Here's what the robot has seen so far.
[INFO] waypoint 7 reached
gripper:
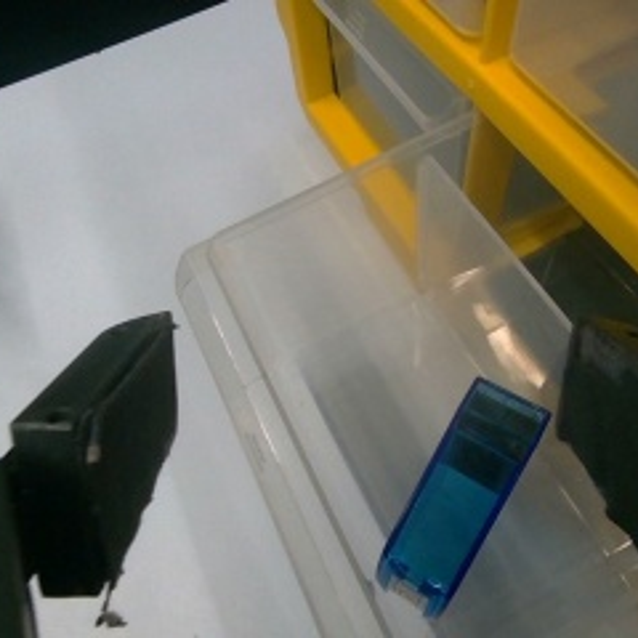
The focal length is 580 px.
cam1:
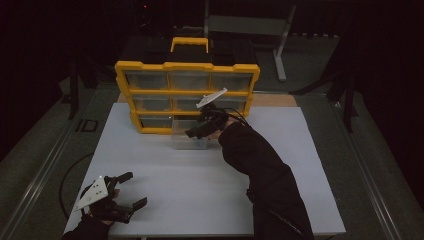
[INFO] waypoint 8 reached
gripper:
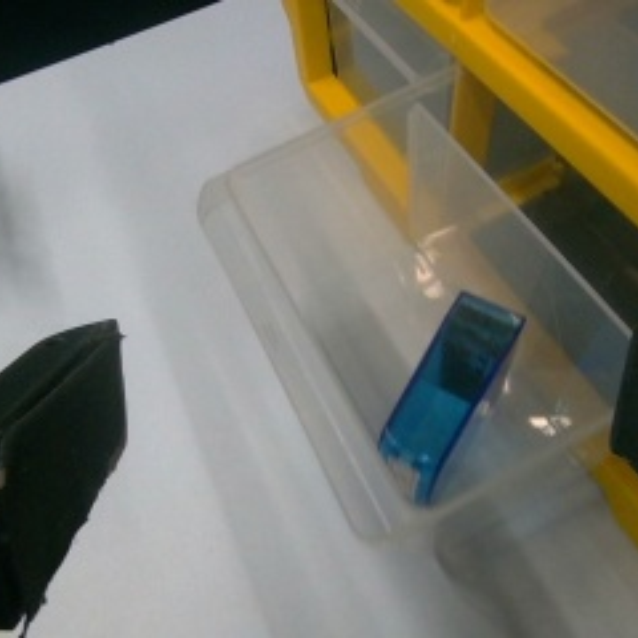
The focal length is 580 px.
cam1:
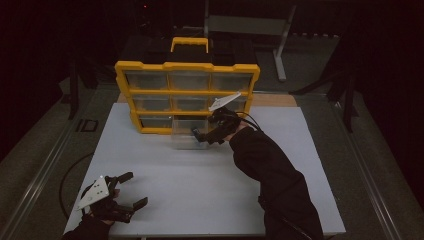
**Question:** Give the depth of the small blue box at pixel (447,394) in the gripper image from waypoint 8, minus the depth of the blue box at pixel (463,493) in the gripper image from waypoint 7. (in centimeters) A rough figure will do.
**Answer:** 2

